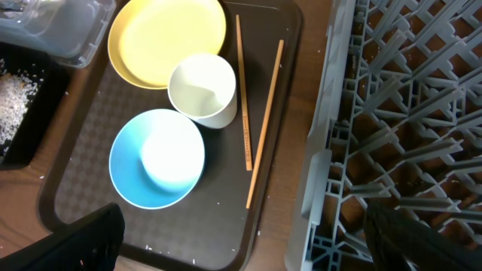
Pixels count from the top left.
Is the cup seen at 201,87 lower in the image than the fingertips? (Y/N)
N.
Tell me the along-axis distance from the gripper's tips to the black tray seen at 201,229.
The approach-axis offset between the TCP and the black tray seen at 201,229 is 15.8 cm.
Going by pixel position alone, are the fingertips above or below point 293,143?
In the 2D image, the fingertips are below point 293,143.
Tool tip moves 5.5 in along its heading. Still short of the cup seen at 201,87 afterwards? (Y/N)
Y.
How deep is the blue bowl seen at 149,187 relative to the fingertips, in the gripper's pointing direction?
The gripper's remaining advance to be level with the blue bowl seen at 149,187 is 19.1 cm.
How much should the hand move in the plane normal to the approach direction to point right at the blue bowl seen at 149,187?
The sideways and vertical offset from the gripper's axis to the blue bowl seen at 149,187 is 11.9 cm left and 12.5 cm down.
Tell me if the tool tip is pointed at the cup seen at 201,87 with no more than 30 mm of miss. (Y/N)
N.
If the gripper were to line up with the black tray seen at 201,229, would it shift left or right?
Aligning the TCP with the black tray seen at 201,229 requires a shift to the left.
